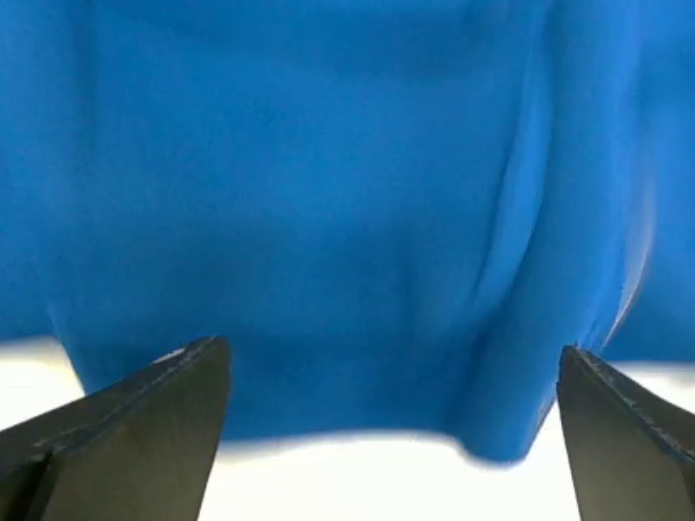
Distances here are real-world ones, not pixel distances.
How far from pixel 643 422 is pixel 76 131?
17.0 cm

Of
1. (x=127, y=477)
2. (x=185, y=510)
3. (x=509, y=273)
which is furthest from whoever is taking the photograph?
(x=509, y=273)

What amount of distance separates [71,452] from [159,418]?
0.088 ft

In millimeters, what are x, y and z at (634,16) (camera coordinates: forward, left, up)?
(252, -112, 96)

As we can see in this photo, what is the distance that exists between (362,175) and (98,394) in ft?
0.418

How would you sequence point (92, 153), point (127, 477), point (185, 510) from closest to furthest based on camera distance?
1. point (127, 477)
2. point (185, 510)
3. point (92, 153)

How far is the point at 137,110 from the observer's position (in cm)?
20.1

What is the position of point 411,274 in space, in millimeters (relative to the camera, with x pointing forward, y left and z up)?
(228, -22, -5)

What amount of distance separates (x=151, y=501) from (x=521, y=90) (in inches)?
7.45

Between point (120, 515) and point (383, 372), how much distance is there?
0.141 metres

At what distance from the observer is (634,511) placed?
0.090 meters

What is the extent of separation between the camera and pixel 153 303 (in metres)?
0.207

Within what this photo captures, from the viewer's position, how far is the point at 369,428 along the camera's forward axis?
23.9 cm

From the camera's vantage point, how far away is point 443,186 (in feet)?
0.752

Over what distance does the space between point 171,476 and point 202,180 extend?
0.108 m

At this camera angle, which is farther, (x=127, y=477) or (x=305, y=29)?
(x=305, y=29)

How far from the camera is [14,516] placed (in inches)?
2.95

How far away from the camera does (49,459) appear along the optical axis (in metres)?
0.085

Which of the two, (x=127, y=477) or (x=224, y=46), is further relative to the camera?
(x=224, y=46)

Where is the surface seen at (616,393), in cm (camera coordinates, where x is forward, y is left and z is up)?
(10.4, -4.4, -2.2)

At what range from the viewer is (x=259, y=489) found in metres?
0.229

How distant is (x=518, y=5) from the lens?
0.782 feet
